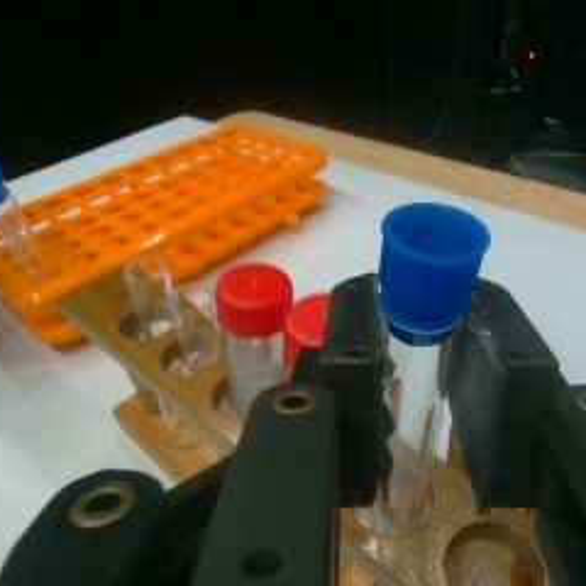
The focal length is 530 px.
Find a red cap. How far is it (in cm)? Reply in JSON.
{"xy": [255, 286], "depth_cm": 14.0}
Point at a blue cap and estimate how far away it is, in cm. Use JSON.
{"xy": [433, 235], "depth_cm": 7.2}
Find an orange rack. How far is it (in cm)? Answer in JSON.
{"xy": [196, 201], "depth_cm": 37.2}
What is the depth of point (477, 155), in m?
1.769
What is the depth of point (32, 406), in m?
0.287
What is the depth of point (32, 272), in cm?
29.6
